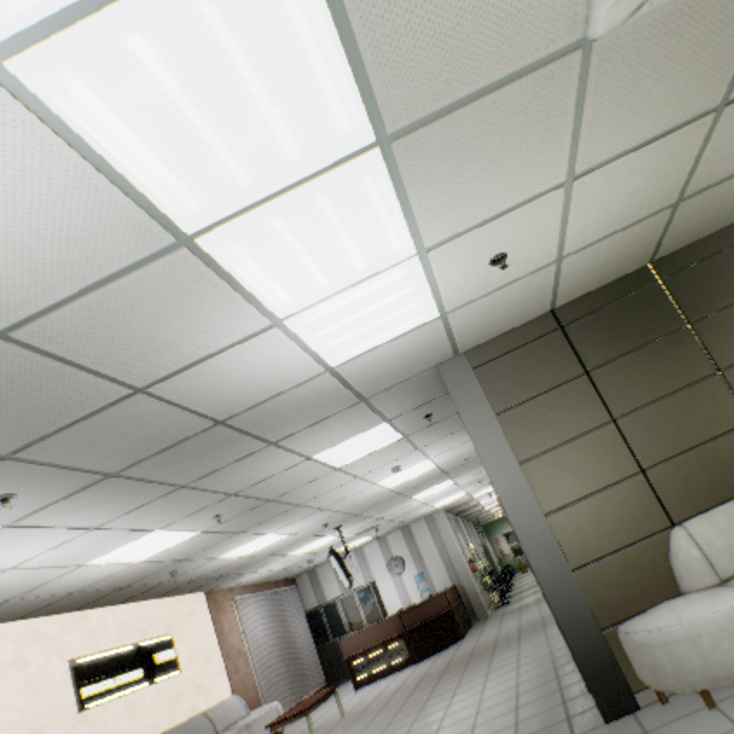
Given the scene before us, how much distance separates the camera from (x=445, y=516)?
54.1ft

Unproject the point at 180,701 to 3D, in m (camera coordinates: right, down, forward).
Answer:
(-3.32, 6.08, 10.10)

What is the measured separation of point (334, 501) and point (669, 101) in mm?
7510

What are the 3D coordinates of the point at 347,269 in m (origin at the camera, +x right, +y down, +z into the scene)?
(-0.10, -0.57, 3.32)

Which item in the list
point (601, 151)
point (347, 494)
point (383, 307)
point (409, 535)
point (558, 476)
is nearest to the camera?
point (601, 151)

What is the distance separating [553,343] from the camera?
507 cm

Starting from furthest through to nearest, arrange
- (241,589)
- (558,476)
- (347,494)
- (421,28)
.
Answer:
(241,589)
(347,494)
(558,476)
(421,28)

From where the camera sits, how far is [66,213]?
2303mm

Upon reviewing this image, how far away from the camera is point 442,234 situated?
3.36 metres

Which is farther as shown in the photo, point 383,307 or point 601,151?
point 383,307

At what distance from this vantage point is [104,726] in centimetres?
844

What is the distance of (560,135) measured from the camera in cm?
293

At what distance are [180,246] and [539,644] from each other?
8.12 metres

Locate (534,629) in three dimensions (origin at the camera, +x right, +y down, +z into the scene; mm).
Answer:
(3104, 4860, 9761)

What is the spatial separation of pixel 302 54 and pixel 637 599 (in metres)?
4.45

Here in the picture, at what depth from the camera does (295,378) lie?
173 inches

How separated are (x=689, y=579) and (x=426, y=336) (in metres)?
2.84

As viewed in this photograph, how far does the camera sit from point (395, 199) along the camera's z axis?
2.92m

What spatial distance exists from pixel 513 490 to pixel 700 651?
1805mm

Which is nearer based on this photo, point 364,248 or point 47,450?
point 364,248

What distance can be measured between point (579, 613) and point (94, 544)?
505 cm

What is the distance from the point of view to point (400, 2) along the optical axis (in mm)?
1996

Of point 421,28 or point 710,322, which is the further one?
point 710,322
